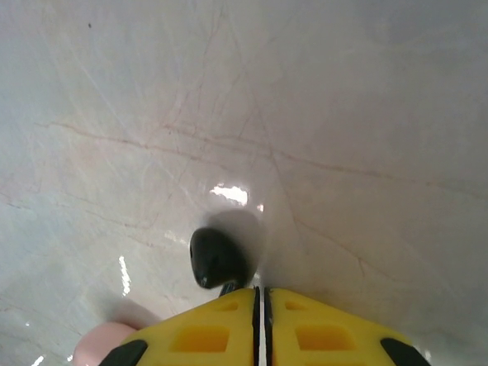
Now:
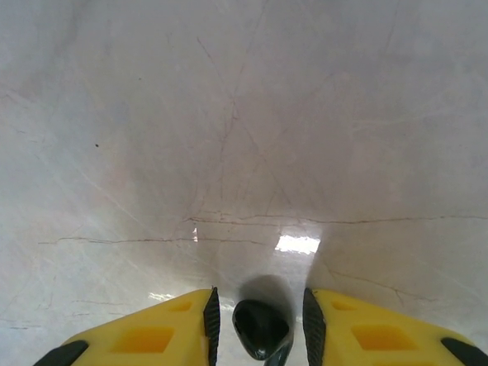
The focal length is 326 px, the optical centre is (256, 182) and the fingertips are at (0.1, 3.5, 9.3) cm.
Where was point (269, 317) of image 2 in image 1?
[224, 251]
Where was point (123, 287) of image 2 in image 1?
[100, 186]
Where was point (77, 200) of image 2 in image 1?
[68, 85]
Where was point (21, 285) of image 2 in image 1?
[18, 163]
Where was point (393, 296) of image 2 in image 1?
[355, 264]
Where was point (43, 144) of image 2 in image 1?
[43, 16]
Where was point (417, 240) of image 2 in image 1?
[393, 204]
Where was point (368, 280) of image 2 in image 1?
[332, 239]
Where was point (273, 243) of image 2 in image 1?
[242, 172]
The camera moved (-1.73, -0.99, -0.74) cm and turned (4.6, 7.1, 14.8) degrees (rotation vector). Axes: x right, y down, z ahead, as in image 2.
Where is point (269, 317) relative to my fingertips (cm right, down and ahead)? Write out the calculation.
Match in image 1: (224, 251)
Lens distortion: small
Corrected for the turn = (224, 251) rotated by (-4.6, -7.1, -14.8) degrees = (205, 292)
Disparity in x = 205 - 269 = -64 px
Pixels from centre = 205 - 256 = -51 px
Depth = (focal length * move right - pixels from centre * move ahead) / disparity = (326 * (-1.73) - (-51) * (-0.74)) / (-64) = (-563.98 - 37.74) / (-64) = -601.72 / (-64) = 9.4 cm
Right of the camera = (x - centre x) * depth / focal length = (269 - 256) * 9.4 / 326 = 0.4 cm
Down from the camera = (y - centre y) * depth / focal length = (317 - 182) * 9.4 / 326 = 3.9 cm
Offset = (right, down, depth) - fingertips = (0.4, 3.9, 9.4) - (0.1, 3.5, 9.3) = (0.3, 0.4, 0.1) cm
Between the fingers? yes
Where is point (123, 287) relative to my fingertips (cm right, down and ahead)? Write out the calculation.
Match in image 1: (100, 186)
Lens distortion: small
Corrected for the turn = (100, 186) rotated by (-4.6, -7.1, -14.8) degrees = (56, 262)
Disparity in x = 56 - 123 = -67 px
Pixels from centre = 56 - 256 = -200 px
Depth = (focal length * move right - pixels from centre * move ahead) / disparity = (326 * (-1.73) - (-200) * (-0.74)) / (-67) = (-563.98 - 148) / (-67) = -711.98 / (-67) = 10.6 cm
Right of the camera = (x - centre x) * depth / focal length = (123 - 256) * 10.6 / 326 = -4.3 cm
Down from the camera = (y - centre y) * depth / focal length = (287 - 182) * 10.6 / 326 = 3.4 cm
Offset = (right, down, depth) - fingertips = (-4.3, 3.4, 10.6) - (0.1, 3.5, 9.3) = (-4.4, -0.1, 1.3) cm
Between the fingers? maybe
